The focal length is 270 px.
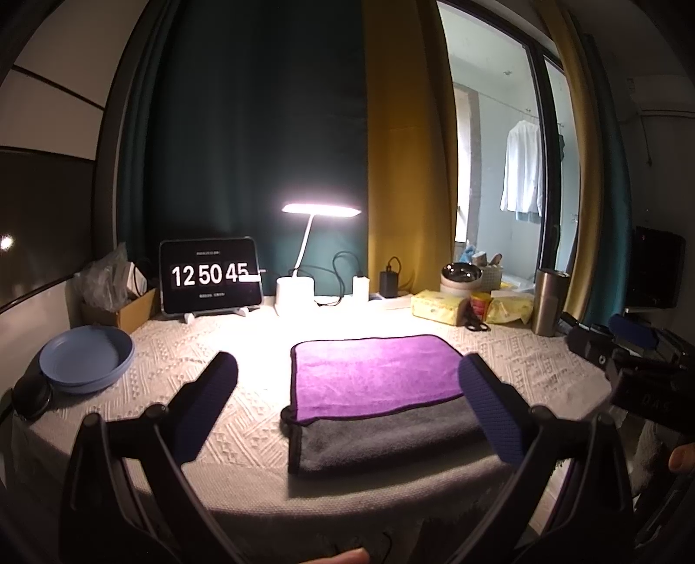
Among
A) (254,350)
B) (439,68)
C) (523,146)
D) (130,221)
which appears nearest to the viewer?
(254,350)

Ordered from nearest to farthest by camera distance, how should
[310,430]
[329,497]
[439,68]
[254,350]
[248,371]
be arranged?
[329,497]
[310,430]
[248,371]
[254,350]
[439,68]

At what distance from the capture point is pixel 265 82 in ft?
1.738

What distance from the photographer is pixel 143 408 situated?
0.242 m

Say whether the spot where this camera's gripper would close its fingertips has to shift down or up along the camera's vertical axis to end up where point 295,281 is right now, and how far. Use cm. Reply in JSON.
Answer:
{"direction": "up", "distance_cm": 3.2}

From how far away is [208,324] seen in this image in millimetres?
521

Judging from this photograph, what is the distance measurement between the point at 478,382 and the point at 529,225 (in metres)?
2.569

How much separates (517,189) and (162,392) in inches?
91.39

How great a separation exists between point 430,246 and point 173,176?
28.90 inches

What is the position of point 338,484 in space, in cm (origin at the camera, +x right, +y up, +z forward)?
(-0.7, -19.5, 19.8)

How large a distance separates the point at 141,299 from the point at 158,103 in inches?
20.36

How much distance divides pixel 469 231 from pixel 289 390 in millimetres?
2483

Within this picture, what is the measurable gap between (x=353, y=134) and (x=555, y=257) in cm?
115.1

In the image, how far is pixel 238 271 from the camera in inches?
24.30

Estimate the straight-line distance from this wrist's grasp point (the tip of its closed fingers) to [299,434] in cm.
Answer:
18.3

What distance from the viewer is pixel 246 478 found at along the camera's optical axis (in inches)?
7.55

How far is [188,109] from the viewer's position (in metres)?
0.496

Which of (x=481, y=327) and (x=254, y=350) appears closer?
(x=254, y=350)

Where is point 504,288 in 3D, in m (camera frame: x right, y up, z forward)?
(0.435, -0.023, 0.634)

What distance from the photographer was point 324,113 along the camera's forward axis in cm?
58.3

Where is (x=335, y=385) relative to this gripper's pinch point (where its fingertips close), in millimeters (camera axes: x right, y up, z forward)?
(-14, -117, 231)

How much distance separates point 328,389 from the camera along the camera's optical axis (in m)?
0.352

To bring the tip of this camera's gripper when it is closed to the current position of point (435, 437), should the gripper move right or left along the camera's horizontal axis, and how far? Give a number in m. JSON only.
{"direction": "right", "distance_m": 0.096}

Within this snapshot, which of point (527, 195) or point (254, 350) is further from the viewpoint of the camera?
point (527, 195)

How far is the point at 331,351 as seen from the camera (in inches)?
18.14

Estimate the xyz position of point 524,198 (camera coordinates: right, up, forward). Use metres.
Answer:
(1.384, 0.636, 1.643)

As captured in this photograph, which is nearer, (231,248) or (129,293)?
(129,293)
